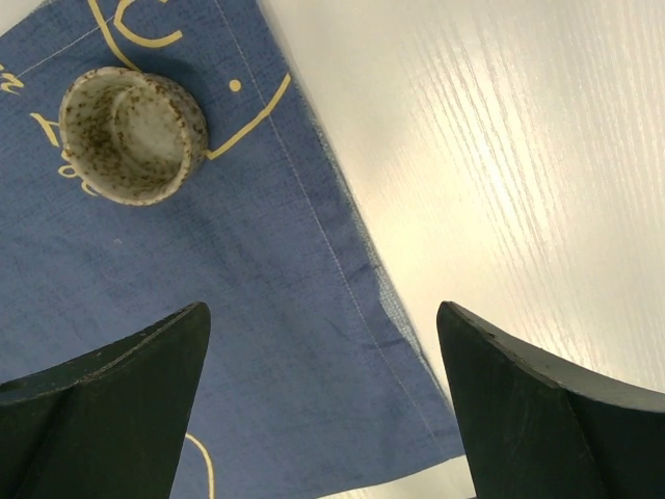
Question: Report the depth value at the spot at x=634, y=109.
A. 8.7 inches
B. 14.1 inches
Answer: A

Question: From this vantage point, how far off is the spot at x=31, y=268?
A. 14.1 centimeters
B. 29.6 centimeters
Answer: B

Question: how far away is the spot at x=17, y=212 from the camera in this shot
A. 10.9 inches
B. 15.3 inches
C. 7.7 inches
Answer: A

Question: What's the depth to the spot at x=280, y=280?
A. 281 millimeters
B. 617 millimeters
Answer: A

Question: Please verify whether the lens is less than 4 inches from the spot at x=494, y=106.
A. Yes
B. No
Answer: B

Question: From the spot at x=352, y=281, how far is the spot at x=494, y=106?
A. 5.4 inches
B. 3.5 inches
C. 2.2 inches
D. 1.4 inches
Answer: A

